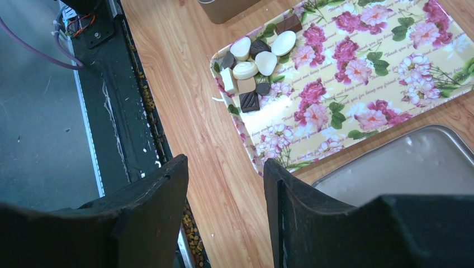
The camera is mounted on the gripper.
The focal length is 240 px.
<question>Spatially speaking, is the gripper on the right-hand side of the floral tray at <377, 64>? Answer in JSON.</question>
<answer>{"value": false}</answer>
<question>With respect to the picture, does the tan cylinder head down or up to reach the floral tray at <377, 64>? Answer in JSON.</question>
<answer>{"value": "down"}</answer>
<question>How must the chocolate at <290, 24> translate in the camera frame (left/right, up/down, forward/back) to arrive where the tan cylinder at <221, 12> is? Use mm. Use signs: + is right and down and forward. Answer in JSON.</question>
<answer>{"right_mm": -101, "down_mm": -32, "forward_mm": 28}</answer>
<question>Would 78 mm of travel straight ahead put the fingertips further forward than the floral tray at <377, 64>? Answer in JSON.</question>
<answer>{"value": false}</answer>
